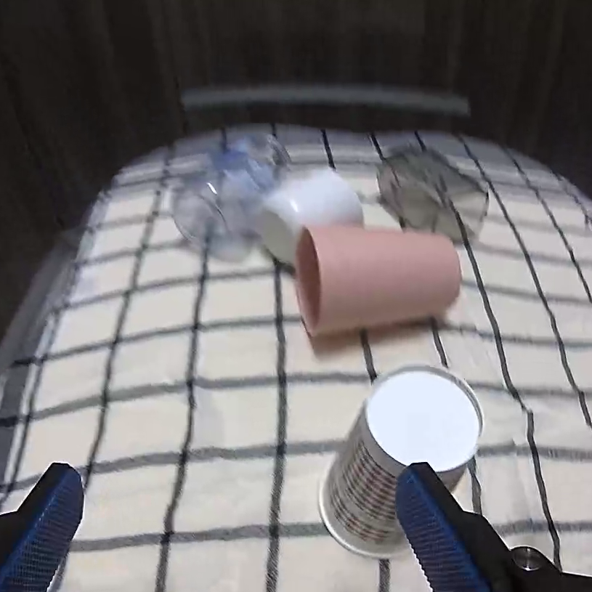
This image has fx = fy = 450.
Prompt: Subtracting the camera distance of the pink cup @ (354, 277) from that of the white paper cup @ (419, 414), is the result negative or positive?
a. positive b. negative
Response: b

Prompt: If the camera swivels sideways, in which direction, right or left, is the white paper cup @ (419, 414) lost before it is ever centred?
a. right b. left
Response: b

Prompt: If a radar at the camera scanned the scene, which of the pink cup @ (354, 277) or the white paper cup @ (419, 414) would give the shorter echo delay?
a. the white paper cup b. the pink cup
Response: a

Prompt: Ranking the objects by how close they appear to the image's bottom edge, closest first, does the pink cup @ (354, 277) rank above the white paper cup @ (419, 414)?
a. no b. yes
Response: a

